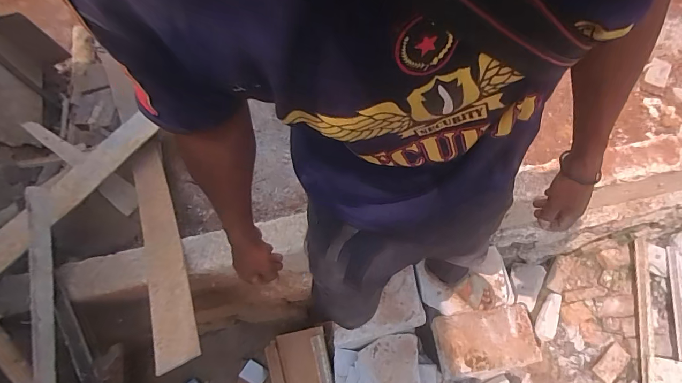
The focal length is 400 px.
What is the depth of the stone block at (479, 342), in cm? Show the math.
Edge pixels: (436, 351), (535, 335)
Actual span ≈ 35.0 cm
Span in pixels = √((535 − 436)² + (351 − 335)²) = 100 px
Distance = focal length × actual span / span in pixels = 400 × 35.0 / 100 = 140.0 cm
